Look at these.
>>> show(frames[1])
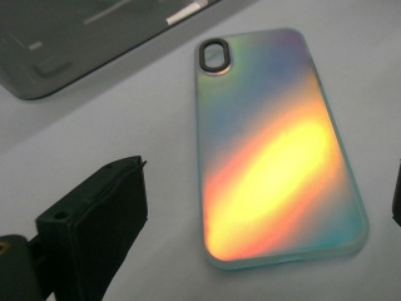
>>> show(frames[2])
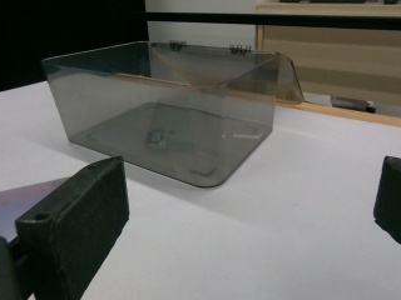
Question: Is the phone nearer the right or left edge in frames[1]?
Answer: right

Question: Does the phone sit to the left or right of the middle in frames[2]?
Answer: left

